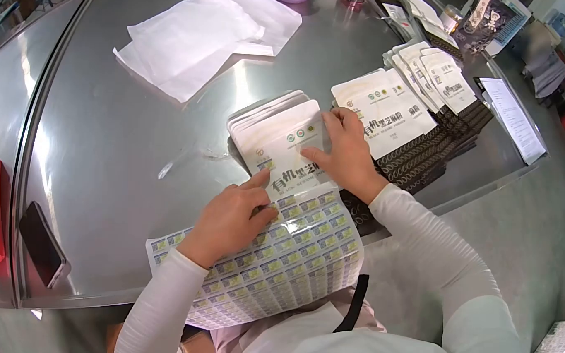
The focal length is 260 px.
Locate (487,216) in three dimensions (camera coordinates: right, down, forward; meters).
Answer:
(1.231, 0.233, 1.157)

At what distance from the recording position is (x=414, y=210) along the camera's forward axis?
301 mm

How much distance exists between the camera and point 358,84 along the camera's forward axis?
1.483 feet

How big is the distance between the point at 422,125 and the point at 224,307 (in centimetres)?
48.4

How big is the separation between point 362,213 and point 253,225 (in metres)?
0.162

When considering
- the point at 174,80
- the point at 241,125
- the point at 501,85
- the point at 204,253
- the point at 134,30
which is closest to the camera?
the point at 204,253

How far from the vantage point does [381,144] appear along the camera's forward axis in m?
0.425

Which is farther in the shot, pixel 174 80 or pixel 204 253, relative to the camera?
pixel 174 80

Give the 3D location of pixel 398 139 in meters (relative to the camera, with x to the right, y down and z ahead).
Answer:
(0.212, -0.071, 0.433)

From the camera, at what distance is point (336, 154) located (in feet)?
1.143

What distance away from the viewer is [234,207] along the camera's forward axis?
11.54 inches

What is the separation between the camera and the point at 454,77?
507 millimetres

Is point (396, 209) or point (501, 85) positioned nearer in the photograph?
point (396, 209)

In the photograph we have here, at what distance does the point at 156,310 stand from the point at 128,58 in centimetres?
54.8

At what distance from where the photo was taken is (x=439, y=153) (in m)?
0.428

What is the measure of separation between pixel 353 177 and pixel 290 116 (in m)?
0.136

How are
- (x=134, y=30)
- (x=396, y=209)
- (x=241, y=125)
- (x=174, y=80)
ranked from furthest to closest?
(x=134, y=30) → (x=174, y=80) → (x=241, y=125) → (x=396, y=209)

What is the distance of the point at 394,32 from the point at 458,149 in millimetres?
402

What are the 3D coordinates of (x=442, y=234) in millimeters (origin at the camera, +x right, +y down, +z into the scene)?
(207, 75, 279)

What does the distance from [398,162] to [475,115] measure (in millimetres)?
286

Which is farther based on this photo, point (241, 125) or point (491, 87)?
point (491, 87)

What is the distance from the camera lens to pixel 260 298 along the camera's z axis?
1.116 ft

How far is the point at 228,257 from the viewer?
1.040 feet
